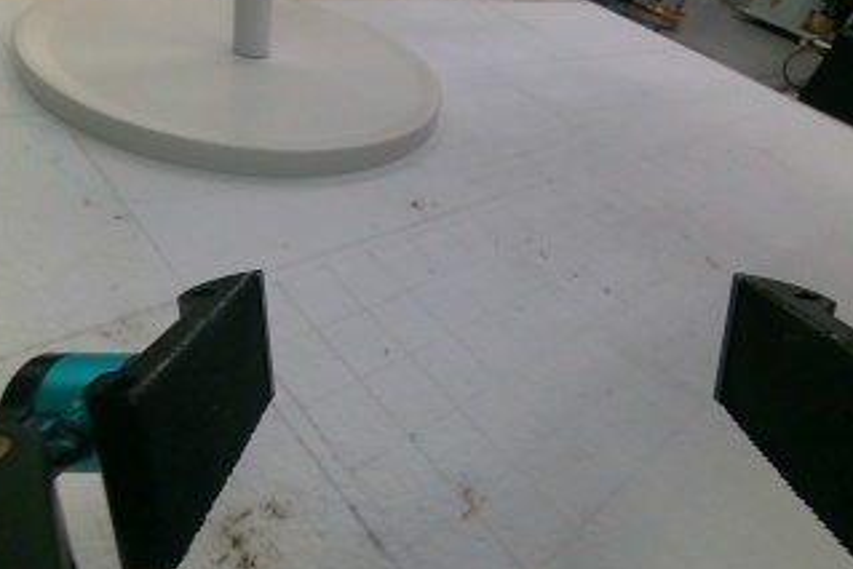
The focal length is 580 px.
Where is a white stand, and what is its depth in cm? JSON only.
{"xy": [314, 100], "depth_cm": 28.5}
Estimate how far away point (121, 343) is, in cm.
16.5
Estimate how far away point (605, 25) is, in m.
0.601
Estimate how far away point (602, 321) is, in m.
0.226
